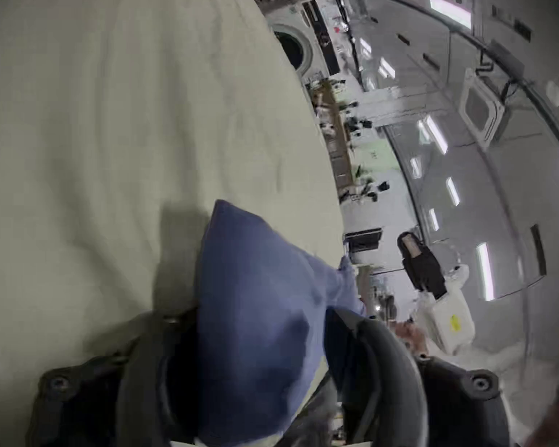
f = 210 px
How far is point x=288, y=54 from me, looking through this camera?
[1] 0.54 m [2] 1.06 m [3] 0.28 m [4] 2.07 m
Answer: [2]
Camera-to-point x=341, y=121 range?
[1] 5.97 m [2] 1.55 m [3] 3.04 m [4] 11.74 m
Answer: [2]
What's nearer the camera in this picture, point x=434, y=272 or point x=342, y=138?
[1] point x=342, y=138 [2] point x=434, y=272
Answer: [2]
